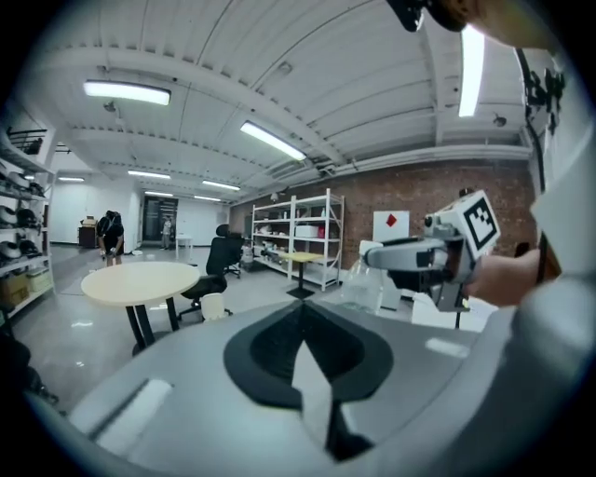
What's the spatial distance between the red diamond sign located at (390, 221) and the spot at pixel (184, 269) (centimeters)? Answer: 249cm.
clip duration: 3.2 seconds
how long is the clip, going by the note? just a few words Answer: 3.2 seconds
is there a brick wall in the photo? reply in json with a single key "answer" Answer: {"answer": "yes"}
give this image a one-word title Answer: workshop
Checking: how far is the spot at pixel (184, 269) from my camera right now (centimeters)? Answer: 103cm.
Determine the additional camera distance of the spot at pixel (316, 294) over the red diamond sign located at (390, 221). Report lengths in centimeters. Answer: 56cm.
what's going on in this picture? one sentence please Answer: it's a fisheye view of a workshop-like room with tables, shelves and a couple of people in the background, with robotic gripper parts up close.
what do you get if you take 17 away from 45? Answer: 45 minus 17 is 28.
